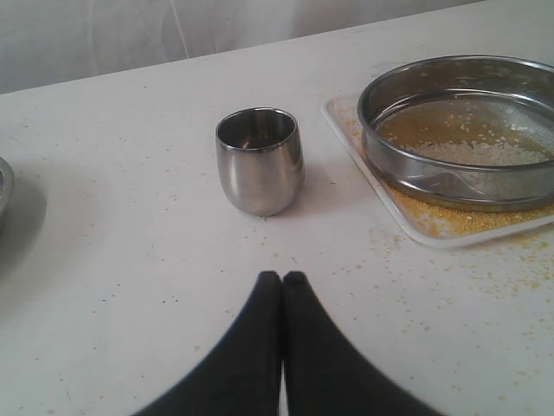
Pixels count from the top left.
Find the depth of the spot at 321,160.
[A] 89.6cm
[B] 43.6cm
B
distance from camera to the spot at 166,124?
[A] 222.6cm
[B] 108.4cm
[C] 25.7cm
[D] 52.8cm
D
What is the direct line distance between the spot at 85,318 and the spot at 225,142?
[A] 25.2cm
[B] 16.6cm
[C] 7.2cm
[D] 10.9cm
B
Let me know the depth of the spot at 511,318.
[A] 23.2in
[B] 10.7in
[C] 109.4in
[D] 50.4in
B
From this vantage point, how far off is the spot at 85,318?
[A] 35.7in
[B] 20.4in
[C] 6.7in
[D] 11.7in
D
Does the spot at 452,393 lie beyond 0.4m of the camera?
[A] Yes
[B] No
B
